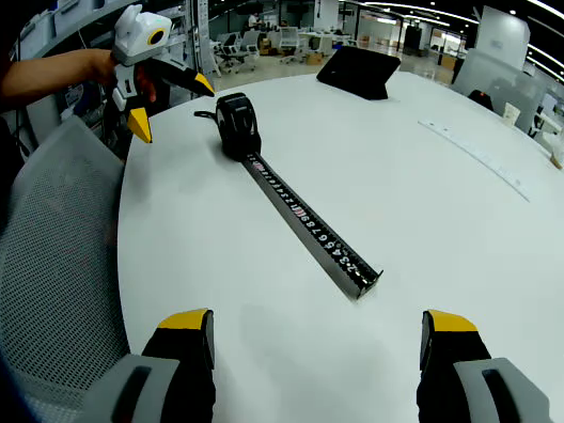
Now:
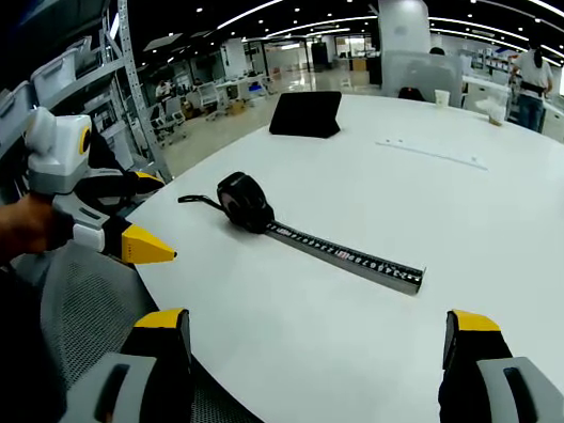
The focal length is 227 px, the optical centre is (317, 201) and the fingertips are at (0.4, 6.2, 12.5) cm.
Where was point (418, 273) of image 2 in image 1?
[370, 275]
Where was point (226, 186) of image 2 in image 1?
[222, 102]
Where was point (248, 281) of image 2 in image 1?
[198, 200]
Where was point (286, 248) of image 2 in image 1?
[252, 182]
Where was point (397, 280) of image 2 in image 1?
[341, 270]
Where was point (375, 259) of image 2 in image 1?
[330, 231]
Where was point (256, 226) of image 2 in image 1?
[236, 153]
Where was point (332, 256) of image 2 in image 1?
[287, 209]
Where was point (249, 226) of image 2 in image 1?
[231, 150]
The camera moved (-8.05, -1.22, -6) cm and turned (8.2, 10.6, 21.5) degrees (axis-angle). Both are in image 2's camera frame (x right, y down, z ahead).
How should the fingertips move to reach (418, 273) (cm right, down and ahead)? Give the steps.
Same point in image 1: (370, 275)
Lens distortion: too large to triangulate
Depth by eye ~ 23.3 cm
Right of the camera ~ 11.6 cm
Down from the camera ~ 8.4 cm
Offset = (right, down, depth) - fingertips = (11.6, 8.4, 23.3) - (0.4, 6.2, 12.5) = (11.2, 2.2, 10.8) cm
Is that point where the fingertips would close? no
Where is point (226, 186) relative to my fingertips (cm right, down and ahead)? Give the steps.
Same point in image 1: (222, 102)
Lens distortion: too large to triangulate
Depth by eye ~ 31.3 cm
Right of the camera ~ -13.3 cm
Down from the camera ~ -2.1 cm
Offset = (right, down, depth) - fingertips = (-13.3, -2.1, 31.3) - (0.4, 6.2, 12.5) = (-13.7, -8.3, 18.8) cm
Is that point where the fingertips would close? no
